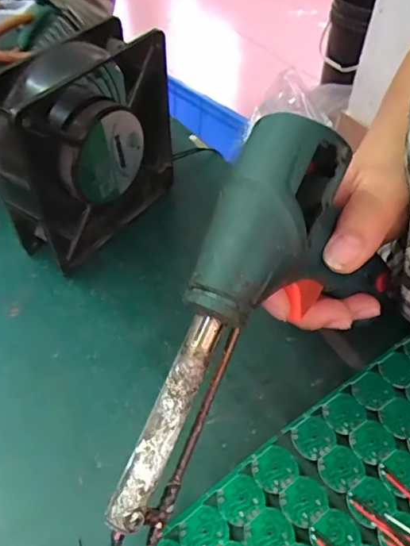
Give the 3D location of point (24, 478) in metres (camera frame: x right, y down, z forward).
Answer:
(-0.087, 0.099, 0.228)

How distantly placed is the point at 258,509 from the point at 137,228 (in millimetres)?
207

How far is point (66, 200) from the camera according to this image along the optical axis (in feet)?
1.02

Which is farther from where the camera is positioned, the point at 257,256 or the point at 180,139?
the point at 180,139

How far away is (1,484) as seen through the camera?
0.23m

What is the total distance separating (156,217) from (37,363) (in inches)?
5.53

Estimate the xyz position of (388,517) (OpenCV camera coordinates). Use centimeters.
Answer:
(8.1, 10.8, 21.2)

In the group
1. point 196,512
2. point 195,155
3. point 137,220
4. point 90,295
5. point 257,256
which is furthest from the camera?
point 195,155

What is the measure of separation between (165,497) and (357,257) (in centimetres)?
12.6

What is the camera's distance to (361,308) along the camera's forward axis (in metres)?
0.25

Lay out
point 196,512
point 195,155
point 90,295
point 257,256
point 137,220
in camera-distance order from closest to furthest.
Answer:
point 257,256 → point 196,512 → point 90,295 → point 137,220 → point 195,155

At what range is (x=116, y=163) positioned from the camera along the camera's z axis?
301 millimetres

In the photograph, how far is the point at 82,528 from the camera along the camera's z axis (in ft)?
0.70

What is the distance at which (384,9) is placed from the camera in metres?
1.46

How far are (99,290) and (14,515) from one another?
13.4cm

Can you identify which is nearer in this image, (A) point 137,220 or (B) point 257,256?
(B) point 257,256

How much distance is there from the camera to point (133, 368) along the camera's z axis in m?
0.27

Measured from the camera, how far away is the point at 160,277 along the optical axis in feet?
1.04

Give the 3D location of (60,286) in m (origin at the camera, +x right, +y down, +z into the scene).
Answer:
(-0.093, 0.009, 0.306)

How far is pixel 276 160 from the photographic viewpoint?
18.2cm

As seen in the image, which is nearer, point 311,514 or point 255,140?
point 255,140

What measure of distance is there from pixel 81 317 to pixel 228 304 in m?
0.14

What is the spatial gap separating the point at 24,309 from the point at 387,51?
1634 millimetres
